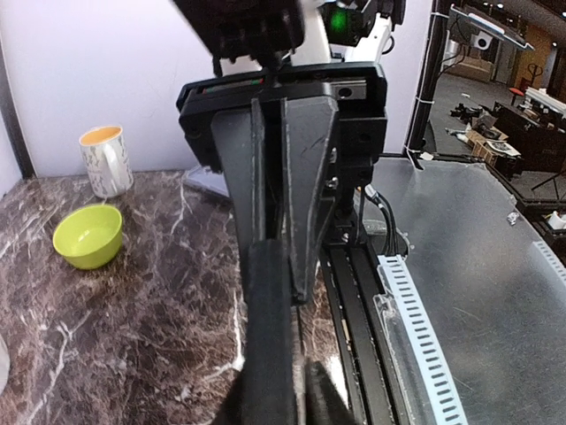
1. Is the point at <51, 300> nearer the camera than the point at <503, 82>, or is it the reverse?
The point at <51, 300>
2. Say whether the point at <363, 32> is located less than 10 centimetres from the camera that shot this.
No
3. Looking at this photo, what's the depth of the point at <220, 18>?
8.4 centimetres
4. Depth of the point at <161, 137> from the viewer?
64.1 centimetres
5. How far from the camera would you say the point at <141, 167> is?
68.3 centimetres
